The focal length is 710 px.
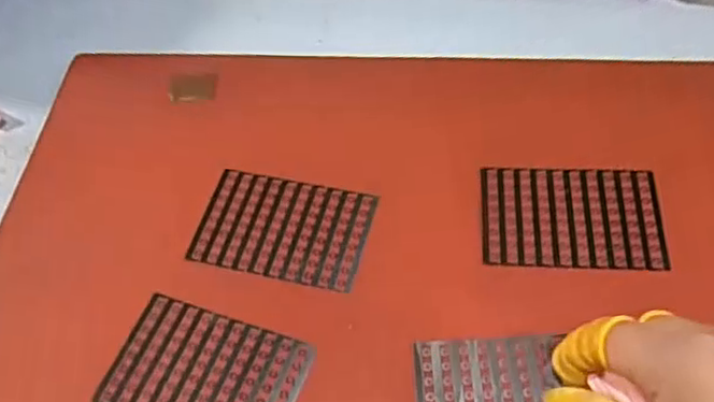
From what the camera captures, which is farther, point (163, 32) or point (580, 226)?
point (163, 32)

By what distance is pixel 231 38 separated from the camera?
0.441 metres

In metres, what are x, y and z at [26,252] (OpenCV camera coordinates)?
(-0.169, 0.026, 0.361)

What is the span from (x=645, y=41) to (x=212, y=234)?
0.275m

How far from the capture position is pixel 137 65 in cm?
42.6

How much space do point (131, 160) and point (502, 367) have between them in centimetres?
22.4

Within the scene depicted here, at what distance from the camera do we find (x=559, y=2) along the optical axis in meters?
0.443

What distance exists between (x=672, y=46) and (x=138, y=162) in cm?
31.3

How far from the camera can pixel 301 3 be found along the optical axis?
1.491ft

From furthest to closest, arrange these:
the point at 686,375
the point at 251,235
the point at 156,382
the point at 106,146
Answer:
1. the point at 106,146
2. the point at 251,235
3. the point at 156,382
4. the point at 686,375

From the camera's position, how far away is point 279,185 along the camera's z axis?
36.6 centimetres

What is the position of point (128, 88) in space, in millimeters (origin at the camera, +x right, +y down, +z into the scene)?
(-134, -66, 414)

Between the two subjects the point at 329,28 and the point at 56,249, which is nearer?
the point at 56,249

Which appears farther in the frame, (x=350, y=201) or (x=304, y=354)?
(x=350, y=201)

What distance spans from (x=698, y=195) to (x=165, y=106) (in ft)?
0.937

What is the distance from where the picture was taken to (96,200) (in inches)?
14.79

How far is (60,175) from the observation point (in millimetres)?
386

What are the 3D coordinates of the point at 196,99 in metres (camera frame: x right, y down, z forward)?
(-0.092, -0.058, 0.406)

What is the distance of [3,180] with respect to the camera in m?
0.392

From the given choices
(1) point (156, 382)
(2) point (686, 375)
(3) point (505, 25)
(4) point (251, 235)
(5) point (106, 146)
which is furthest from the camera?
(3) point (505, 25)

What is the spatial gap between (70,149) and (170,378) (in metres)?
0.157

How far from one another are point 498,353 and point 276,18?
0.841 feet

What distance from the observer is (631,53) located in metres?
0.416
